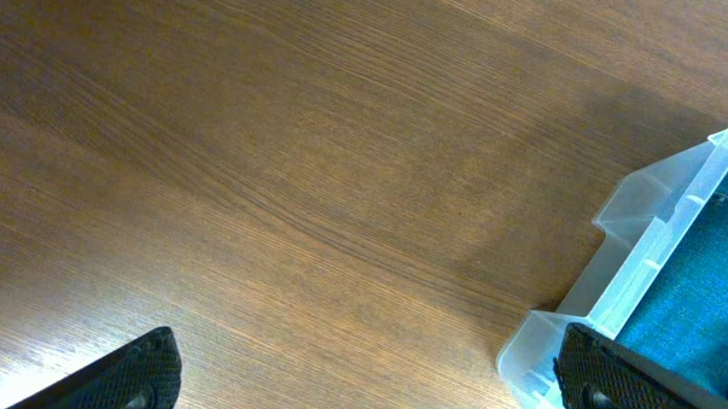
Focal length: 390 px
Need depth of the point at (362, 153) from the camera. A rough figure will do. It's roughly 38 centimetres from the lens.
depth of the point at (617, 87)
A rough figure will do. I'd say 38 centimetres.
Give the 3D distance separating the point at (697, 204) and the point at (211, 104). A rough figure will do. 40 centimetres
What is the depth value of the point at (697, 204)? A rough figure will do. 24 centimetres.
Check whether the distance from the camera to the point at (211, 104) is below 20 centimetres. Nope.
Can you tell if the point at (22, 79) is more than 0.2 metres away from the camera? Yep.
